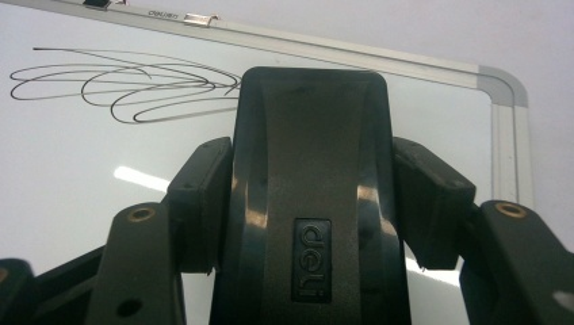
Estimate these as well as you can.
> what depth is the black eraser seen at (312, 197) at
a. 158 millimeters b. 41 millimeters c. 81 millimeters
c. 81 millimeters
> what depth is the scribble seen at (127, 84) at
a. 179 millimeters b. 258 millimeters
a. 179 millimeters
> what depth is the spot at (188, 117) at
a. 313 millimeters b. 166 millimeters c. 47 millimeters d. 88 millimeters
b. 166 millimeters
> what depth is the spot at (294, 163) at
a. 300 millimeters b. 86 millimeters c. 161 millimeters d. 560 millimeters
b. 86 millimeters
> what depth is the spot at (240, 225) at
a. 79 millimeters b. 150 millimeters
a. 79 millimeters
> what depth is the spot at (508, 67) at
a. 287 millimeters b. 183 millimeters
b. 183 millimeters
